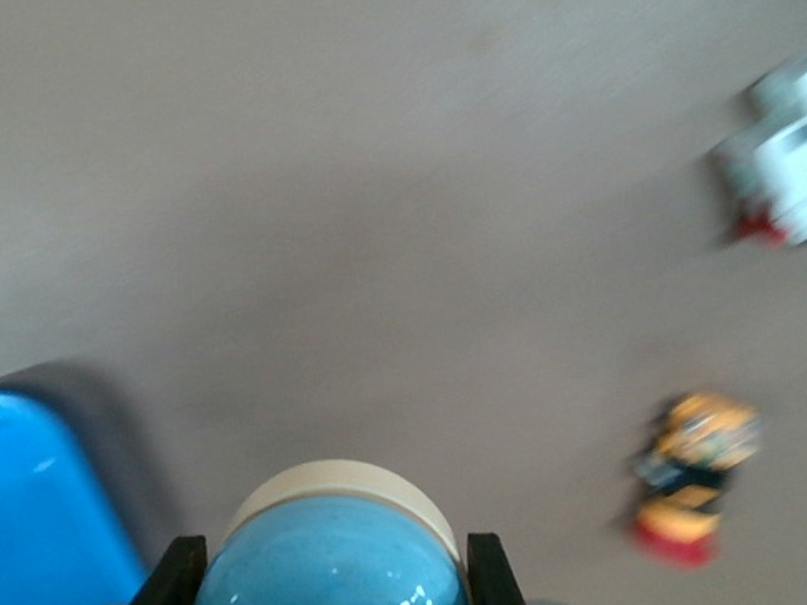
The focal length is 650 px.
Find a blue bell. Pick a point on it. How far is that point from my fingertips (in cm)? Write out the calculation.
Where the fingertips would meet: pixel (335, 560), depth ≈ 16.4 cm
Blue bell: pixel (332, 599), depth ≈ 12.1 cm
Forward = object depth - fingertip depth = 12.1 - 16.4 = -4.3 cm
Right of the fingertips ≈ 0.2 cm
Down from the fingertips ≈ -0.8 cm
Distance = sqrt(forward^2 + right^2 + down^2) = sqrt((-4.3)^2 + 0.2^2 + (-0.8)^2) = 4.4 cm
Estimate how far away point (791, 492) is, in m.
0.33
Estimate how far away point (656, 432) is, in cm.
32.0
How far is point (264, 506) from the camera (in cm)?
14.1
